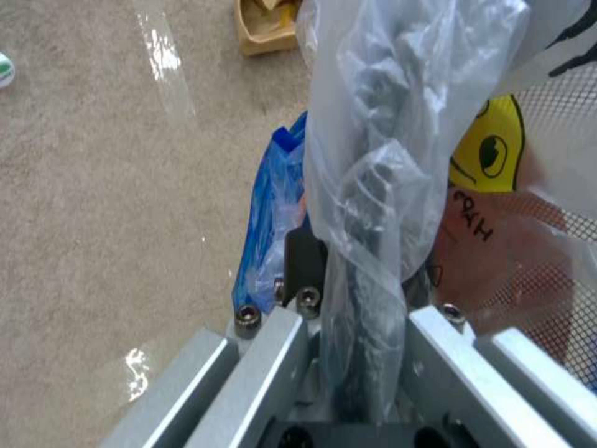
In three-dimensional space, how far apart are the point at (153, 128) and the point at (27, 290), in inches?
It's about 8.5 in.

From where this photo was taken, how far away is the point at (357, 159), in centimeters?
The point at (357, 159) sits about 7.8 cm away.

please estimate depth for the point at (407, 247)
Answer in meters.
It's 0.085 m away.

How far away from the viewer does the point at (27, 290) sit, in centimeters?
Close to 36.0 cm.

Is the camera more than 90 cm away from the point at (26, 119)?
No

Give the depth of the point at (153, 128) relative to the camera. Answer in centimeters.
Around 44.3 cm.

